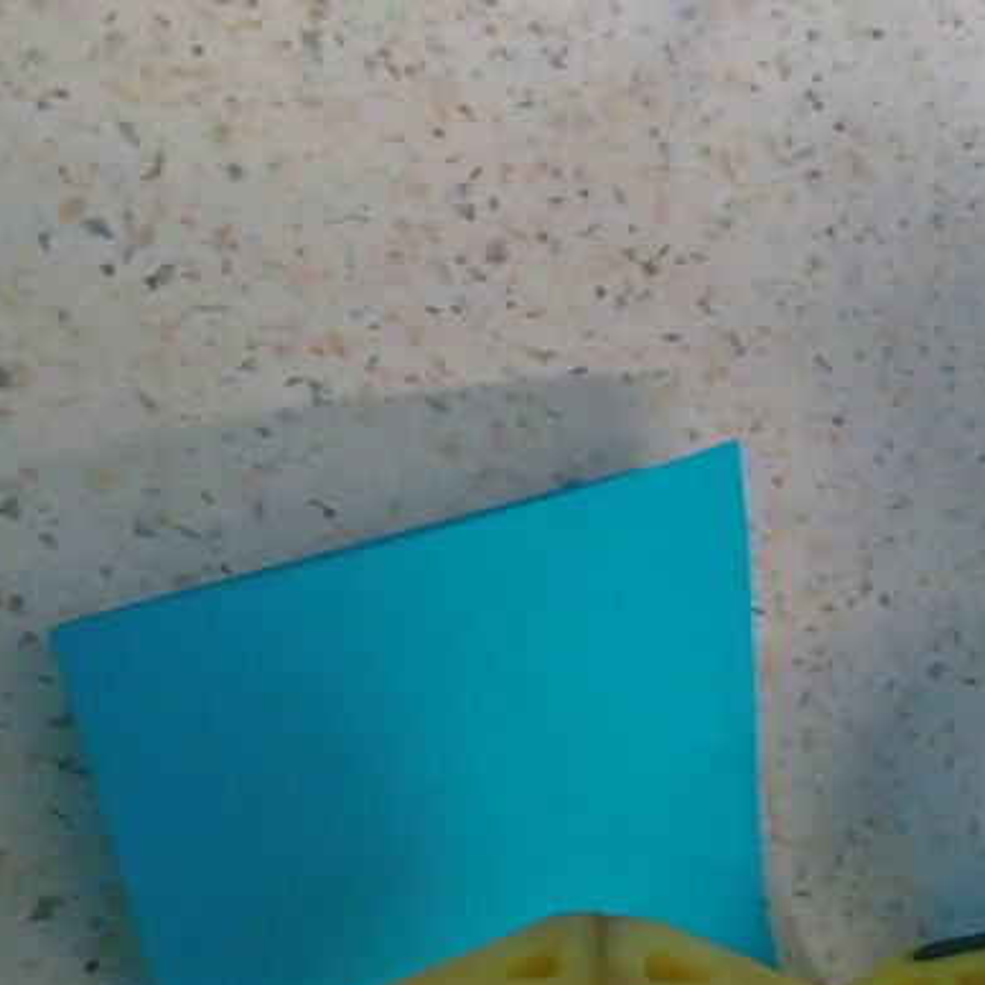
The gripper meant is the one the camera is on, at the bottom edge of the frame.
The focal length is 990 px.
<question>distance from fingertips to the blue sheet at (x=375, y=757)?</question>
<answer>4.4 cm.</answer>
